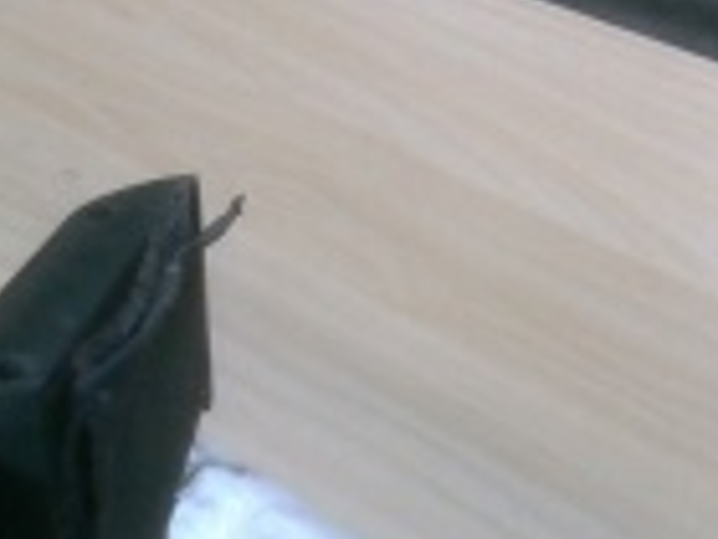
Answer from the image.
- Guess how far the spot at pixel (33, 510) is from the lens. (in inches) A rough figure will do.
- Approx. 3 in
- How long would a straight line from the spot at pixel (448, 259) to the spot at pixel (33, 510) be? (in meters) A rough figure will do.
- Approx. 0.36 m
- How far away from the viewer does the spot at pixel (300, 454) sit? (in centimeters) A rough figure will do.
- Approx. 38 cm
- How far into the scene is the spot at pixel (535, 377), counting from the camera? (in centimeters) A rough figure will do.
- Approx. 39 cm
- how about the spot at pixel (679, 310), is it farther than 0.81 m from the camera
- No
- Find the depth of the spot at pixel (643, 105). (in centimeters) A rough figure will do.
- Approx. 47 cm
